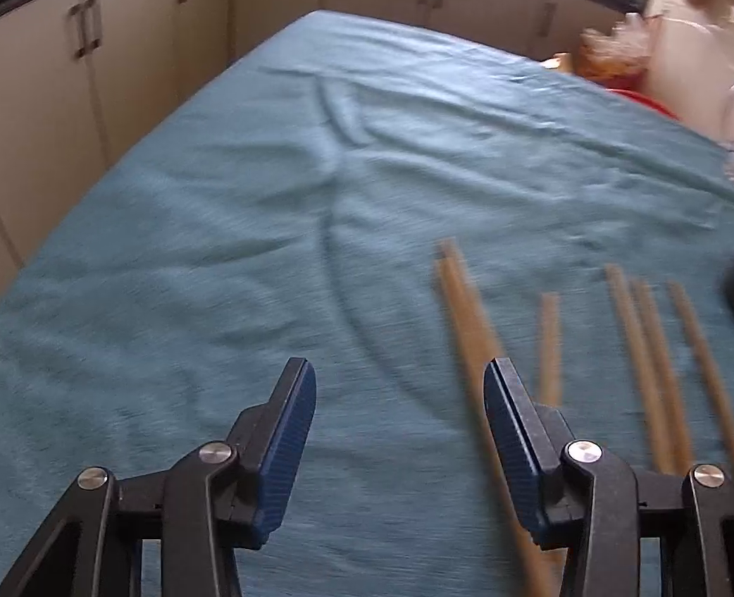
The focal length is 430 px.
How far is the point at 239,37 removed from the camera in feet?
4.50

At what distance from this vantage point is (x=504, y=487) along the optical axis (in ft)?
0.50

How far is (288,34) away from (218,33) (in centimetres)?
117.9

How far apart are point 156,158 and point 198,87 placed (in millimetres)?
1332

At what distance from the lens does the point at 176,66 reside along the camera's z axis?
3.683 ft

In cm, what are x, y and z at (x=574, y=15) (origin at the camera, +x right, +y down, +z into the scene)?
(66.1, -90.3, 105.9)

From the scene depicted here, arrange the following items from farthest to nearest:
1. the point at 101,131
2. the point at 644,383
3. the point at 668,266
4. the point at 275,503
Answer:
the point at 101,131, the point at 668,266, the point at 644,383, the point at 275,503

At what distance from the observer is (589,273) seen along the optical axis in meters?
0.24

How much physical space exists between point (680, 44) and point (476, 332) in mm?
1182

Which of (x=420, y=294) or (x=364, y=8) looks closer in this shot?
(x=420, y=294)

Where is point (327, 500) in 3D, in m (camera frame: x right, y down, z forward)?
(-0.015, 0.073, 0.144)

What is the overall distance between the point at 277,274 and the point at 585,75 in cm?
125.3

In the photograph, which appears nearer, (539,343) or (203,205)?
(539,343)

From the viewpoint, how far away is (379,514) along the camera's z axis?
0.14 meters

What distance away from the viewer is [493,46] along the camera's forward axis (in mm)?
1221

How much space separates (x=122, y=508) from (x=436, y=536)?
0.11m

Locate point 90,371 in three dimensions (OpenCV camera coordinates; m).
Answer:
(-0.118, 0.033, 0.156)

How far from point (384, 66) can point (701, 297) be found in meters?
0.35

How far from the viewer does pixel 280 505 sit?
0.08m

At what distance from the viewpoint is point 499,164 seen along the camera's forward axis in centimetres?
29.7

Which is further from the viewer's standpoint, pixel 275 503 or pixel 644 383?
pixel 644 383

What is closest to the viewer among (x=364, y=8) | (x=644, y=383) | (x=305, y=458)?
(x=305, y=458)

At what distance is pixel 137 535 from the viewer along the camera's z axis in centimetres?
6.9
